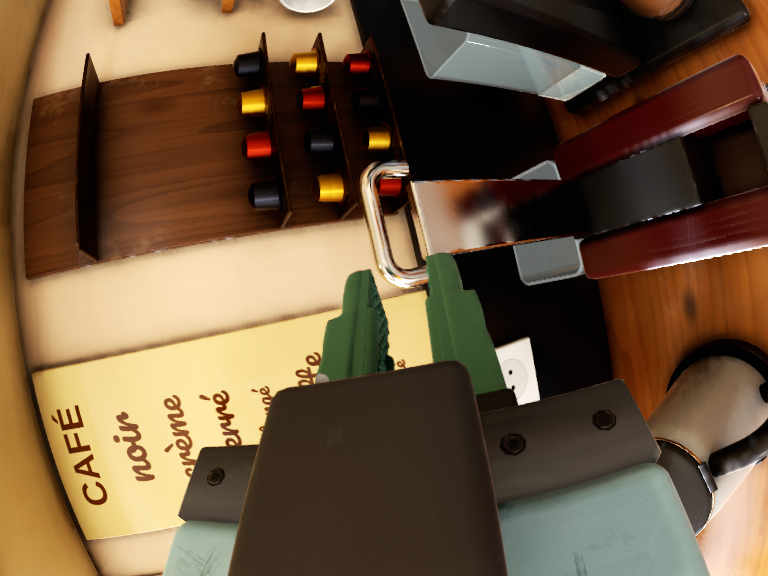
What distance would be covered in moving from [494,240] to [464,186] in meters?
0.037

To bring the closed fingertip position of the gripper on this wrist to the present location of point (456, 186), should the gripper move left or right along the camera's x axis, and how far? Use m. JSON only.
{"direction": "right", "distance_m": 0.033}

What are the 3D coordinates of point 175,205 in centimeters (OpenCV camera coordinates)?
(-19.3, -7.7, 32.0)

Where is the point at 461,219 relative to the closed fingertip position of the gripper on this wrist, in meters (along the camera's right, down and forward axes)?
(0.035, -0.040, 0.058)

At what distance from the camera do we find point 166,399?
0.978 feet

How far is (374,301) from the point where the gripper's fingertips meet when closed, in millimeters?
22

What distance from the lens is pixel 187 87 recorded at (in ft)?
1.093

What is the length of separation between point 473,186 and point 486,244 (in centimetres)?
3.6

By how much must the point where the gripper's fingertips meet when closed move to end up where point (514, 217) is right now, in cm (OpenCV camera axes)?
(7.4, -4.6, 7.8)

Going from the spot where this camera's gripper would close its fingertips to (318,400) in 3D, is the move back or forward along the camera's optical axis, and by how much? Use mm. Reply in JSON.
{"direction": "back", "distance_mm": 103}

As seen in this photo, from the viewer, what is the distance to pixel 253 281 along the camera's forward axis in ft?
1.148

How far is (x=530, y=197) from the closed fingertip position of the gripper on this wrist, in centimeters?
14.1

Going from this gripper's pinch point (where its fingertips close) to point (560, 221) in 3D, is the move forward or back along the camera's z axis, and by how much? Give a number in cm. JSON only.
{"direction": "forward", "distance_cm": 10.0}

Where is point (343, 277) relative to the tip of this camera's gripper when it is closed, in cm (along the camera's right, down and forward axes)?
(-4.9, -1.1, 22.8)

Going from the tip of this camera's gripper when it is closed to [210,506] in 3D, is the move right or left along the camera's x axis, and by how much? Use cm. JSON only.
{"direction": "left", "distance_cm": 4.4}

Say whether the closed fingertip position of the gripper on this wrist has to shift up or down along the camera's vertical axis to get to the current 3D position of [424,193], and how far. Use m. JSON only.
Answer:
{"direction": "up", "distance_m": 0.052}

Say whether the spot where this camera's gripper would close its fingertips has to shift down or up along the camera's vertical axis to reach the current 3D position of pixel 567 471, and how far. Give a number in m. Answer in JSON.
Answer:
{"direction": "down", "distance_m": 0.029}

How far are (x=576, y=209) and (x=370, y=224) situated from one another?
0.176 meters

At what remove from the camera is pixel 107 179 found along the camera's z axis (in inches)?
11.59

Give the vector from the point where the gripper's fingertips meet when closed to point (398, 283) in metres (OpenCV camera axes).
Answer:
(-0.002, -0.003, 0.035)
